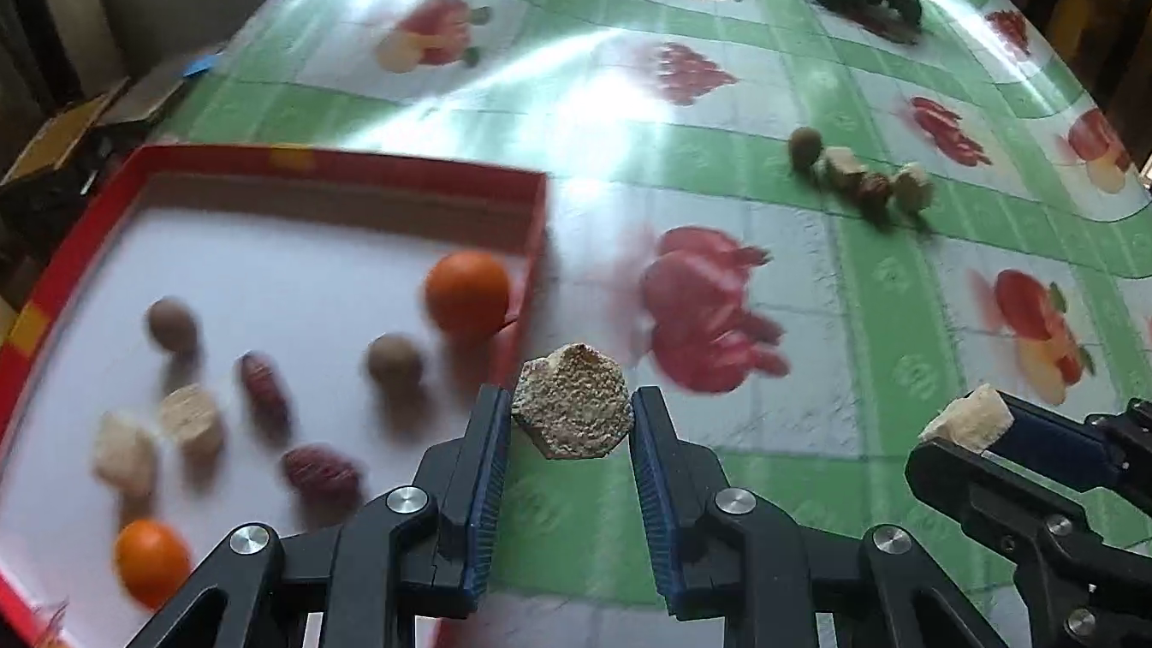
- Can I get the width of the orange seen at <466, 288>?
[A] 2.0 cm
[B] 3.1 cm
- [B] 3.1 cm
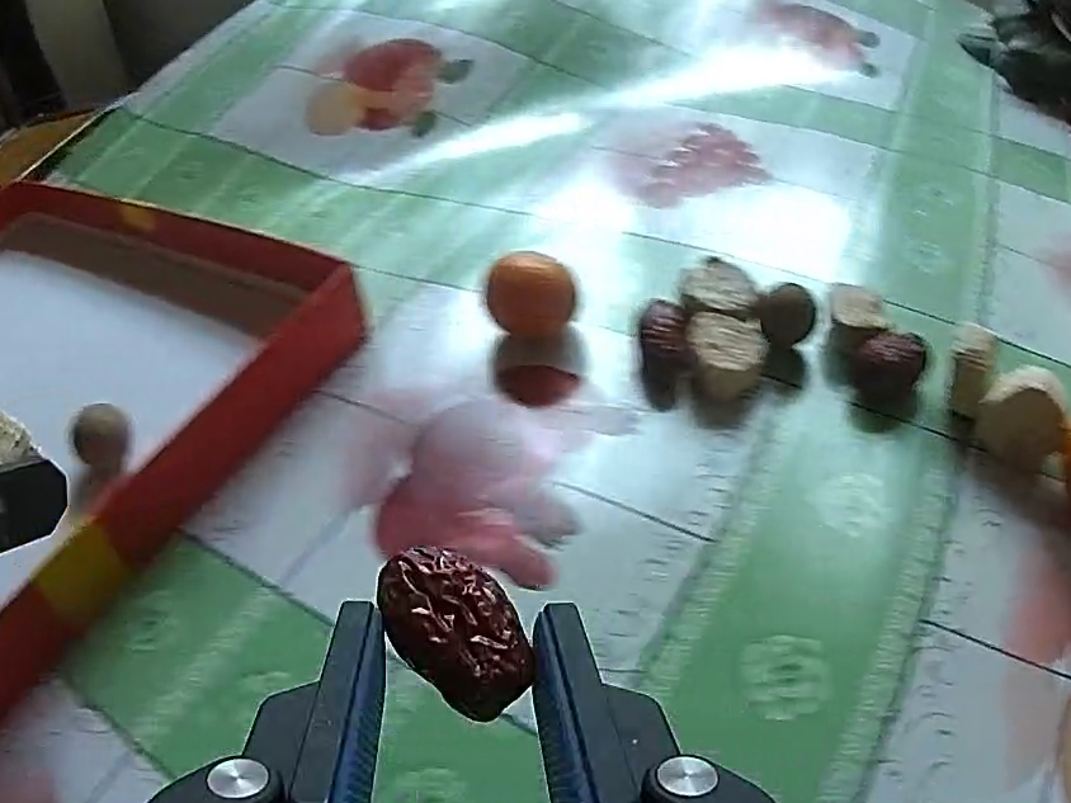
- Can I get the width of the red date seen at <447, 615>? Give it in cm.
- 1.8 cm
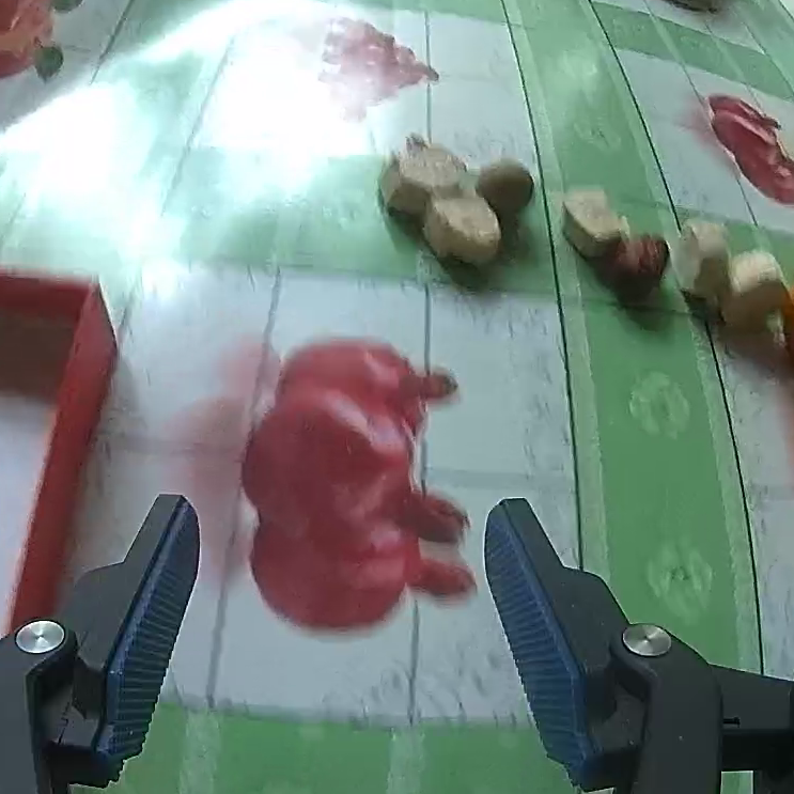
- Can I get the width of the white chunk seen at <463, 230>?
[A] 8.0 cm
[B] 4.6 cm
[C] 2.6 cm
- [C] 2.6 cm
